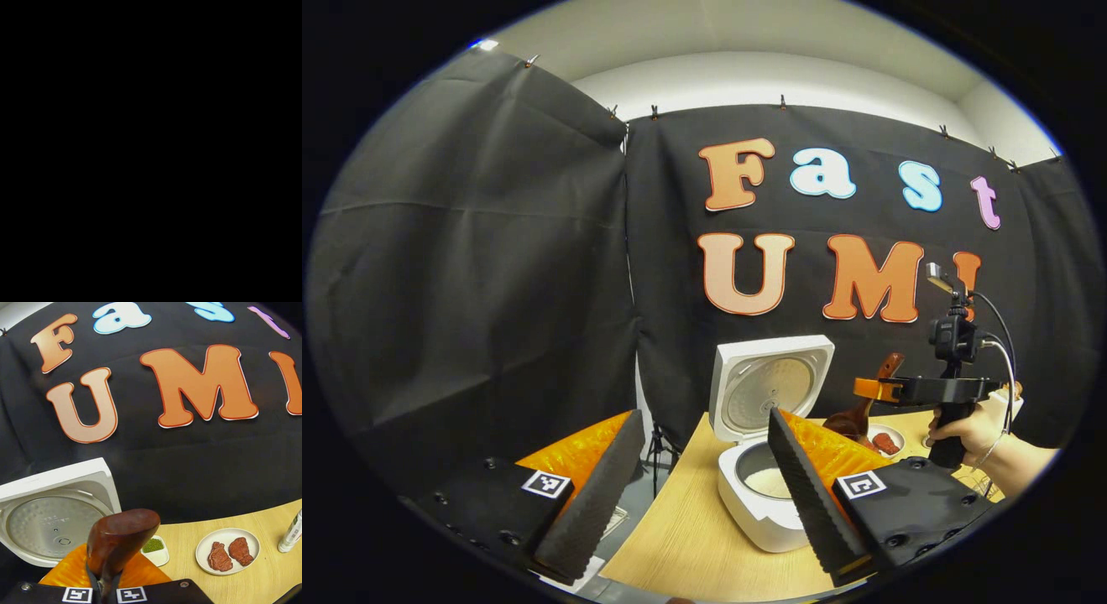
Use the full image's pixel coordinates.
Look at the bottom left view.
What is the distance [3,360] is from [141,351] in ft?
2.528

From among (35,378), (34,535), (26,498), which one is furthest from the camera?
(35,378)

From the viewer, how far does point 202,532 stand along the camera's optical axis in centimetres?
53.5

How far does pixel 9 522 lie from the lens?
155 millimetres

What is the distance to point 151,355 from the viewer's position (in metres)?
0.512

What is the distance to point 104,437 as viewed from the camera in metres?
0.645

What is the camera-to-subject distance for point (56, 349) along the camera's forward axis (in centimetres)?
53.1

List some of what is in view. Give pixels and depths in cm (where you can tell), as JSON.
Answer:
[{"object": "small dish", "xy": [157, 555], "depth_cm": 44.7}, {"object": "cooker lid", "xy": [50, 511], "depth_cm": 18.1}, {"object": "wooden spoon", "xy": [120, 544], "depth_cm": 6.5}, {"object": "bottle", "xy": [294, 526]}]

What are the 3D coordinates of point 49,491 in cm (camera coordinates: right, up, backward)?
(-11.8, -5.2, -17.0)

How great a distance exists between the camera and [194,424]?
0.581 metres

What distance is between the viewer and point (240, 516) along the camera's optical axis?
1.853 ft

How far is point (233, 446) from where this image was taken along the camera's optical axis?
1.910 ft

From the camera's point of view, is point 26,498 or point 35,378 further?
point 35,378

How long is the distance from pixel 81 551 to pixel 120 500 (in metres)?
0.665

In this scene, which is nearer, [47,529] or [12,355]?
[47,529]

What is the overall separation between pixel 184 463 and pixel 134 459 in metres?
0.191

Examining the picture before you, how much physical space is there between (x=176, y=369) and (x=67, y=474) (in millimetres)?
529

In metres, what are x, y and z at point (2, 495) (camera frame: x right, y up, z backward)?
(-0.175, -0.058, -0.142)
